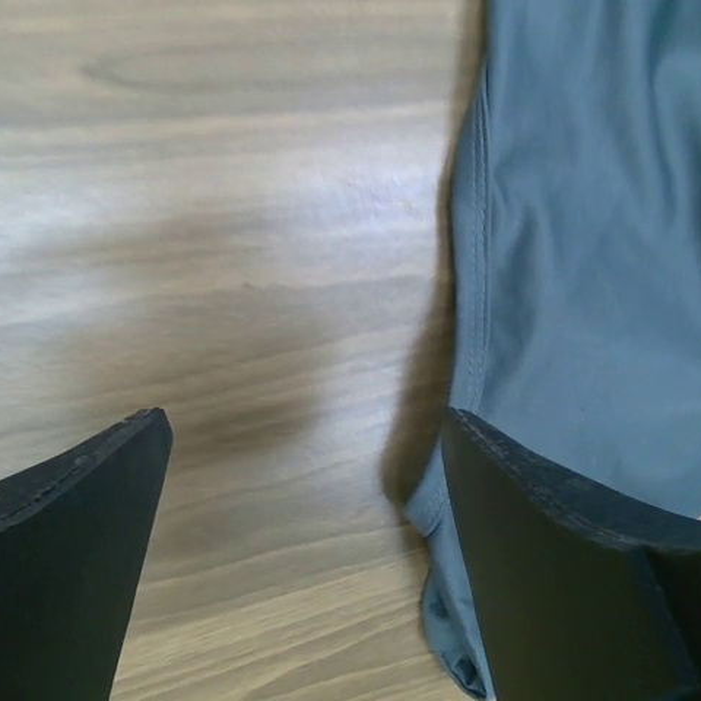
**How far must the end effector move forward until its tips are level with the cloth near <622, 175>, in centimeters? A rough figure will do.**
11 centimetres.

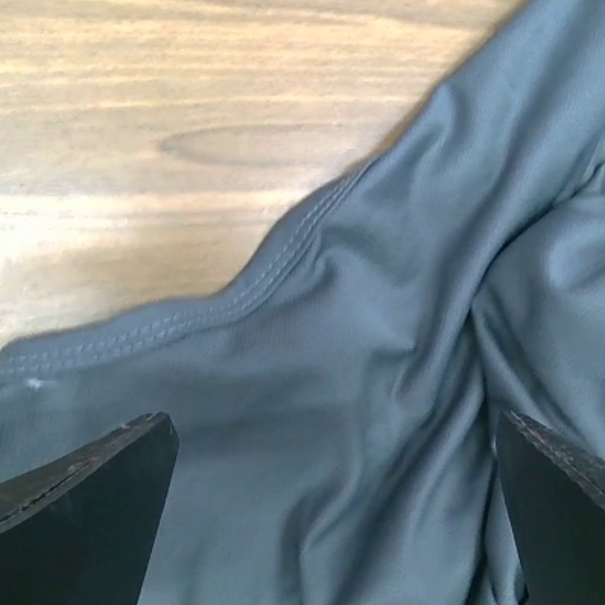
**How far must the end effector move forward until its tips are level with the cloth near <575, 250>, in centimeters? A rough figure will do.**
7 centimetres.

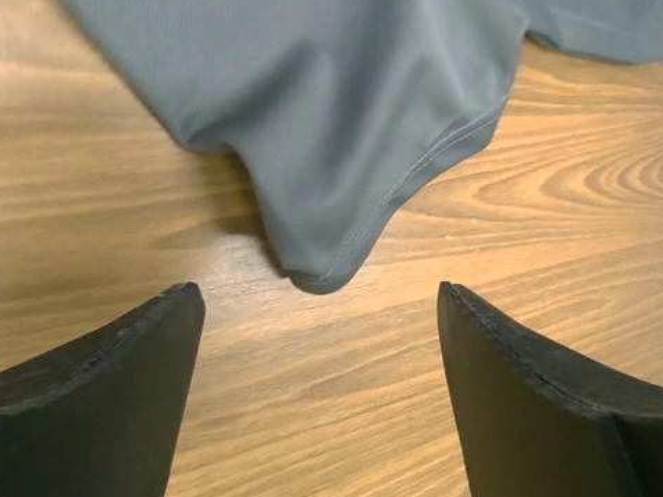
**How far must the end effector move forward until its tips are level with the grey t-shirt near <328, 39>, in centimeters? A rough figure will do.**
10 centimetres.

